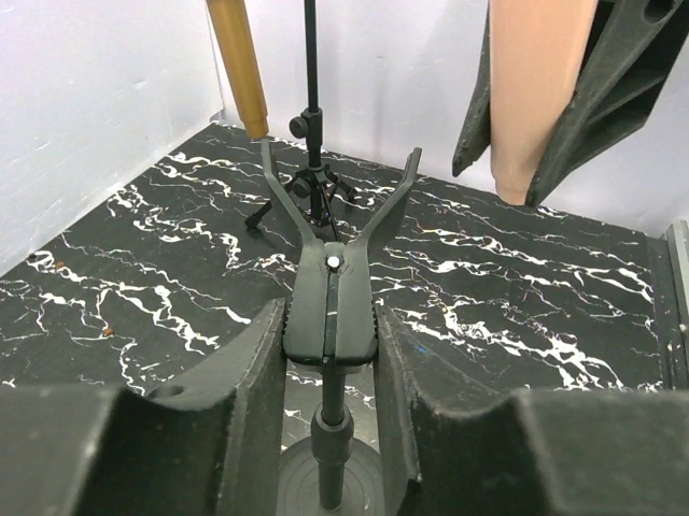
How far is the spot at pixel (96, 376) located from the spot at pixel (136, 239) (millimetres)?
196

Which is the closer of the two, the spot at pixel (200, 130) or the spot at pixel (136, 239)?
spot at pixel (136, 239)

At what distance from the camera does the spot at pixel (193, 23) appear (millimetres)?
656

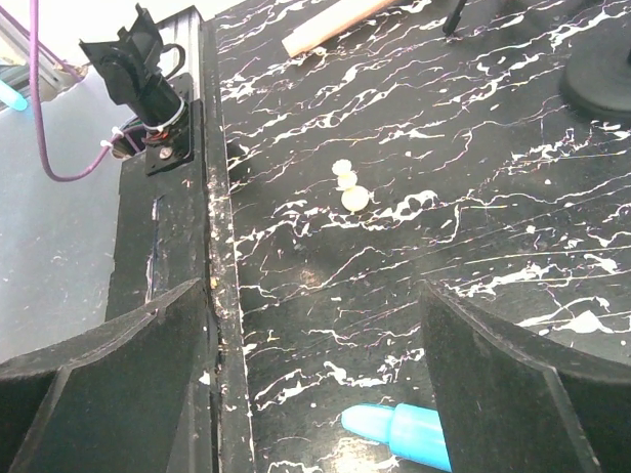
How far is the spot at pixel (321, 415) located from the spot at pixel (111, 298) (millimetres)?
271

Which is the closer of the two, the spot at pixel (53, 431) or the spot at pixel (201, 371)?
spot at pixel (53, 431)

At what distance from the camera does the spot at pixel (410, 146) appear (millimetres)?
402

